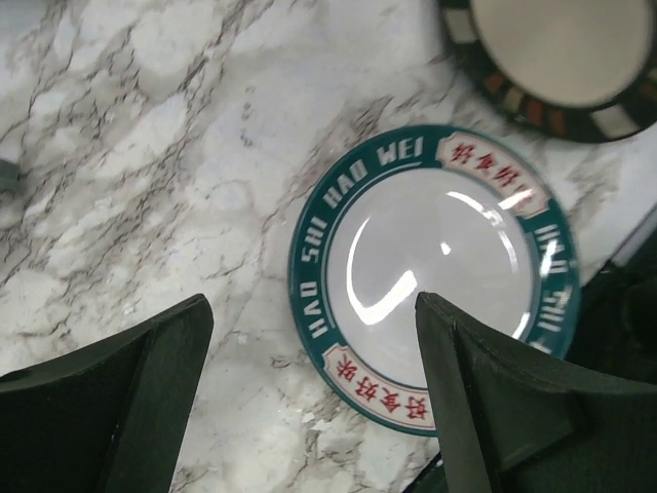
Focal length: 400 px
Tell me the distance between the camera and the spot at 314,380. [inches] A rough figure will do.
I'd say 11 inches.
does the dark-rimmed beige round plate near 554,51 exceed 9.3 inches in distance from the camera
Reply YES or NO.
YES
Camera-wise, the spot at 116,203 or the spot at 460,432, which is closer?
The spot at 460,432 sits closer.
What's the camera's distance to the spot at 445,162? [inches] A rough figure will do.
The spot at 445,162 sits about 11 inches away.
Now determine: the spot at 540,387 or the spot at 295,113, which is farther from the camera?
the spot at 295,113
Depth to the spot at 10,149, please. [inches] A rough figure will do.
10 inches.
